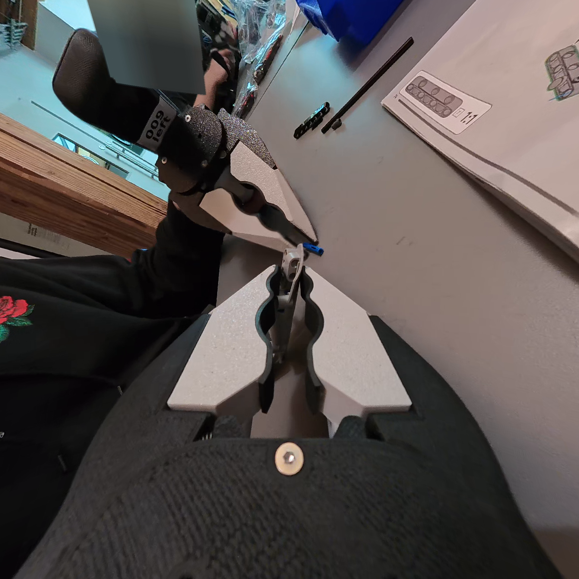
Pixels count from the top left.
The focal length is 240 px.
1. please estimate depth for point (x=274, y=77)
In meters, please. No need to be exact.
around 0.53 m
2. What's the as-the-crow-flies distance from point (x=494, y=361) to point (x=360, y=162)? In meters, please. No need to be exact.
around 0.16 m
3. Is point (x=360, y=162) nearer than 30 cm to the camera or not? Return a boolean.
true
